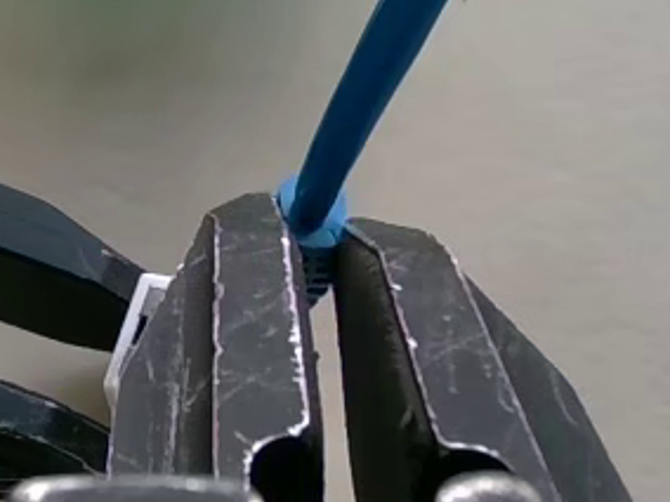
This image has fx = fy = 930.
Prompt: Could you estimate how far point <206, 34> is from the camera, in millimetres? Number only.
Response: 195

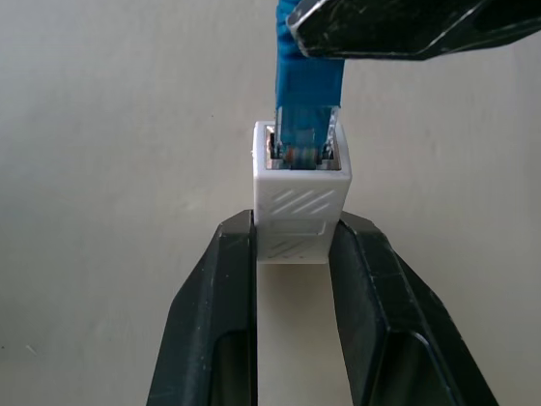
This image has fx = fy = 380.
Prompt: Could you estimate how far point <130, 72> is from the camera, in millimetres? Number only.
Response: 117

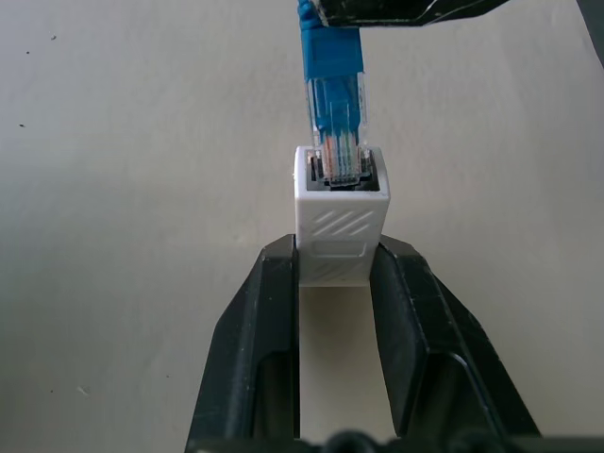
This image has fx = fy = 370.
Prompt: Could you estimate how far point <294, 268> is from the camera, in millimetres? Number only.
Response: 78

